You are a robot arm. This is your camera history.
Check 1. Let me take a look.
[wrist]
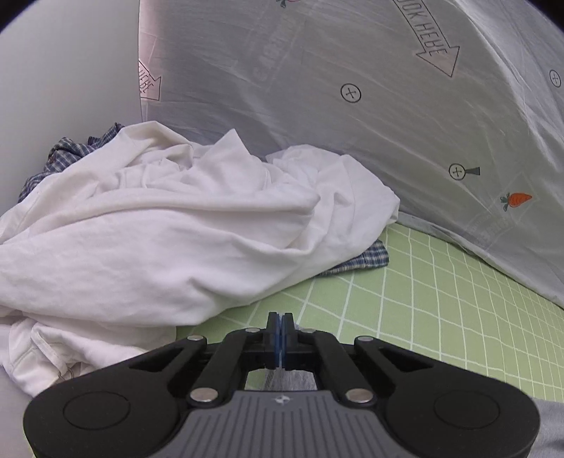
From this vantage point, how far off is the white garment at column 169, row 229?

16.0 cm

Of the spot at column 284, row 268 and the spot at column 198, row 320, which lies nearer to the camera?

the spot at column 198, row 320

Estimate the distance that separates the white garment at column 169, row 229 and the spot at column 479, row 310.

37.4 cm

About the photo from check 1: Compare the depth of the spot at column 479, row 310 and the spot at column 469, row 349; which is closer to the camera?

the spot at column 469, row 349

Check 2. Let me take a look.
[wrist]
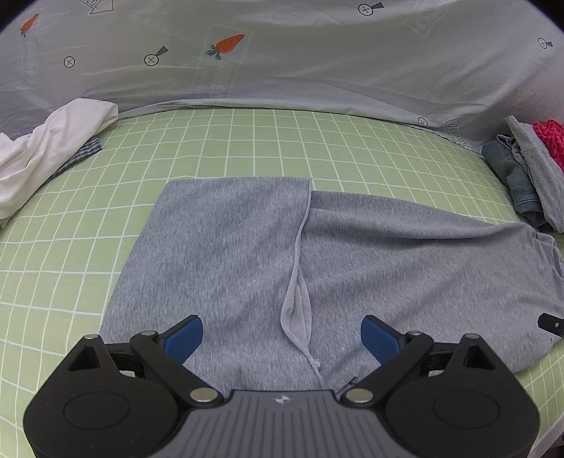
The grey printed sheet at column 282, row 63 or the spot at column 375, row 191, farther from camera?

the grey printed sheet at column 282, row 63

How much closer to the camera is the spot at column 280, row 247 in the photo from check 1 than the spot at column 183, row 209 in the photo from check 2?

5.2 cm

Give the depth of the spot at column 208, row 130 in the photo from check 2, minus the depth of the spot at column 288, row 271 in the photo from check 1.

18.1 cm

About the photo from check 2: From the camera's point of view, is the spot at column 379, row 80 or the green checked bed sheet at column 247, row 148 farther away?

the spot at column 379, row 80

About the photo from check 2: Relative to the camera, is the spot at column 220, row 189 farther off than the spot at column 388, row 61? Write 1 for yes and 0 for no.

0

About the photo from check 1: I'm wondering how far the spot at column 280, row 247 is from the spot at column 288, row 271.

2.1 cm

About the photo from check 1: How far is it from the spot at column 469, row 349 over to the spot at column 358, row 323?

14.7 cm

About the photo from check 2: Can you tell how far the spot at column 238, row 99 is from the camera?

44.0 cm

